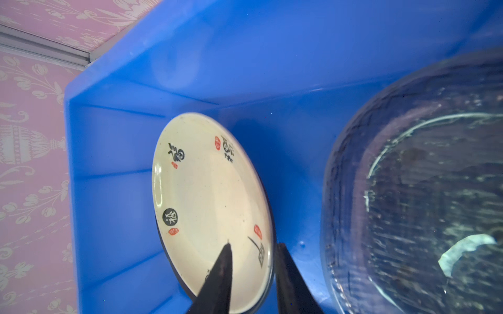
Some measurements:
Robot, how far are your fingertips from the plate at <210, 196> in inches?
Distance is 3.2 inches.
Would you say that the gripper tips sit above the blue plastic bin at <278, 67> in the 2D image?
No.
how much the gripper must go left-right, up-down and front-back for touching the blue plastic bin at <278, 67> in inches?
To get to the blue plastic bin at <278, 67>: 0.6 inches to the right, 3.3 inches up and 1.5 inches forward.
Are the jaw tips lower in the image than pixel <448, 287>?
No.
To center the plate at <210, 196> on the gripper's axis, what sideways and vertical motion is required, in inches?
In gripper coordinates, pointing the fingers straight at the plate at <210, 196> calls for a shift of 1.5 inches to the left and 0.8 inches down.
